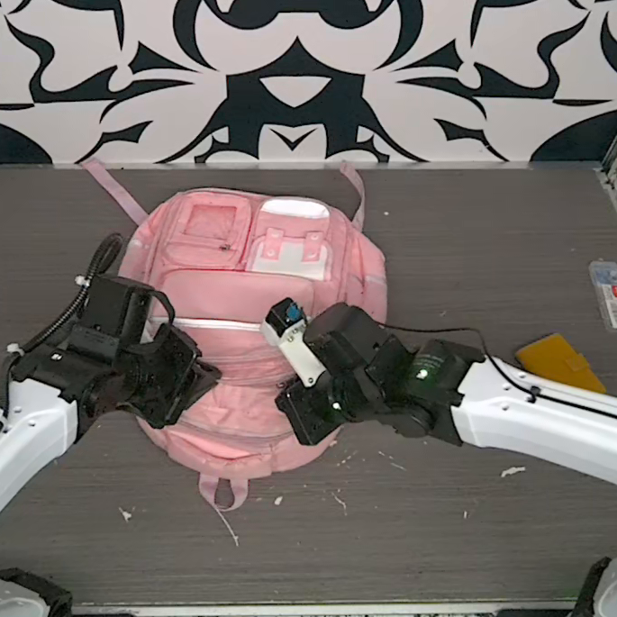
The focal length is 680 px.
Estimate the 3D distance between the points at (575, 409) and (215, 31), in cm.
78.7
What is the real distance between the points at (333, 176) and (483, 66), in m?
0.315
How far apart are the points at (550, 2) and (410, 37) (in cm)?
21.3
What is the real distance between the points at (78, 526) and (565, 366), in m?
0.692
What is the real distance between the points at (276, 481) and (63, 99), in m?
0.730
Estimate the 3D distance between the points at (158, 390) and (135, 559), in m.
0.255
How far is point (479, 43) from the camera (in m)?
1.108
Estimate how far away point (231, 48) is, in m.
1.104
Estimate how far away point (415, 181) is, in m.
1.274
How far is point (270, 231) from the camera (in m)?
1.006
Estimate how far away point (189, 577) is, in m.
0.810
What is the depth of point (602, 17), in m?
1.065
